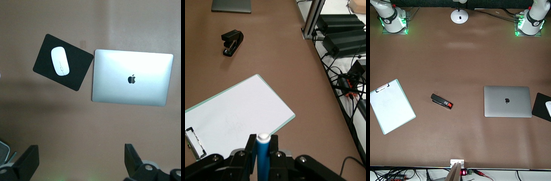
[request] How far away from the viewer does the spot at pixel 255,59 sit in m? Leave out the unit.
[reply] 0.615
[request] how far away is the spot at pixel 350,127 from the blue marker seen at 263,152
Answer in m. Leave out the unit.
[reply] 0.458
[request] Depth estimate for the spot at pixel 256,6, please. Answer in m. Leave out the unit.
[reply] 0.869
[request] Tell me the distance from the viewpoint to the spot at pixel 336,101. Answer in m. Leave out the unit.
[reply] 0.552
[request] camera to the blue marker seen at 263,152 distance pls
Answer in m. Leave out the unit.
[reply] 0.140
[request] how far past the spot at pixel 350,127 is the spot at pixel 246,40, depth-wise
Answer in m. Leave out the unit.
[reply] 0.175
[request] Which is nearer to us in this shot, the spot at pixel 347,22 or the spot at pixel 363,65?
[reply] spot at pixel 363,65
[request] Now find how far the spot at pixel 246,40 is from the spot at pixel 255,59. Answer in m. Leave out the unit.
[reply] 0.131
